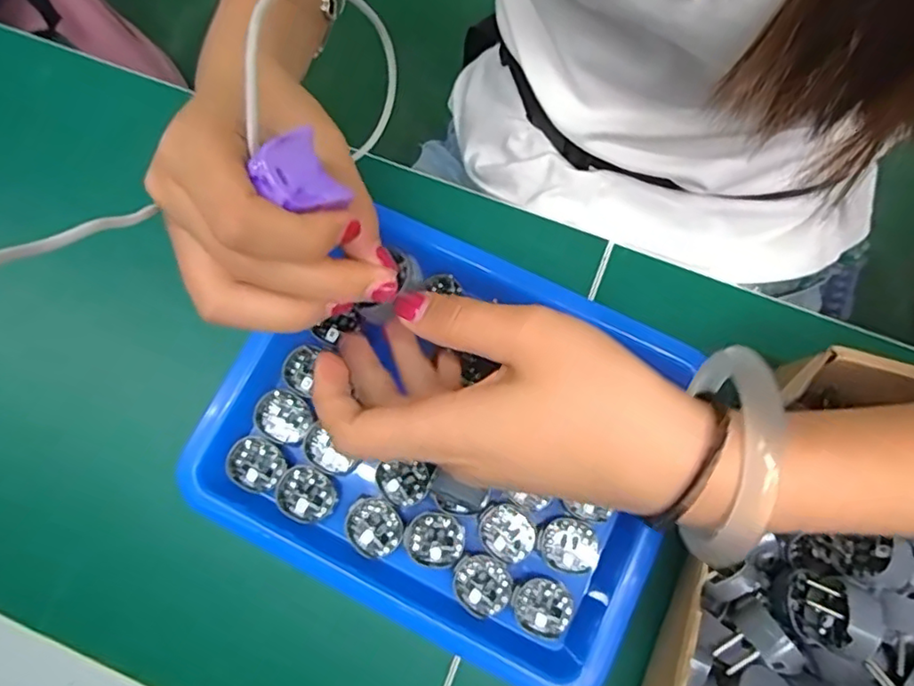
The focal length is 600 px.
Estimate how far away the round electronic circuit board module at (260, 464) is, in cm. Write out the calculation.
Edge pixels: (231, 448), (278, 480)
Actual size ≈ 2.8 cm
Apparent size = √((278 - 231)² + (480 - 448)²) = 57 px
Depth = focal length · actual size / apparent size = 600 · 2.8 / 57 = 29.5 cm
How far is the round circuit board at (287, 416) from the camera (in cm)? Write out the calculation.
Edge pixels: (259, 400), (308, 431)
Actual size ≈ 2.9 cm
Apparent size = √((308 - 259)² + (431 - 400)²) = 58 px
Depth = focal length · actual size / apparent size = 600 · 2.9 / 58 = 30.0 cm
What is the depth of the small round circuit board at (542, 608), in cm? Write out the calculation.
Edge pixels: (511, 604), (574, 604)
Actual size ≈ 2.9 cm
Apparent size = 574 - 511 = 63 px
Depth = focal length · actual size / apparent size = 600 · 2.9 / 63 = 27.6 cm
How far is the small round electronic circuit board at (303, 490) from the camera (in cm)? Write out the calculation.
Edge pixels: (275, 494), (337, 494)
Actual size ≈ 3.0 cm
Apparent size = 337 - 275 = 62 px
Depth = focal length · actual size / apparent size = 600 · 3.0 / 62 = 29.0 cm
